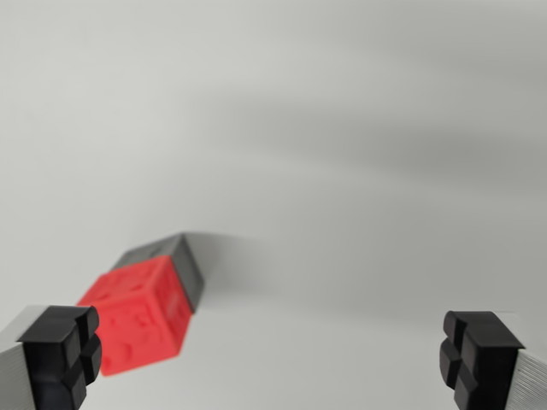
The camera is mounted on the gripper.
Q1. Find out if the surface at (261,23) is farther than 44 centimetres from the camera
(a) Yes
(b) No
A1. (b) No

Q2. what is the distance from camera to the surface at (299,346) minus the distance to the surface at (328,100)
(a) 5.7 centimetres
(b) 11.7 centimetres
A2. (a) 5.7 centimetres

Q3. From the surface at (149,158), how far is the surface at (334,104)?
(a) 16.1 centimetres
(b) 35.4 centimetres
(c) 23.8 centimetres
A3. (a) 16.1 centimetres

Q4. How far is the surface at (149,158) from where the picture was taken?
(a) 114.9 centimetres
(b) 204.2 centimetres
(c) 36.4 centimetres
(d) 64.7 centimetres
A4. (c) 36.4 centimetres

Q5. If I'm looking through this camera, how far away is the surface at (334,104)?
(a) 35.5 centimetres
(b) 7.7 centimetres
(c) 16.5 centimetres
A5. (a) 35.5 centimetres

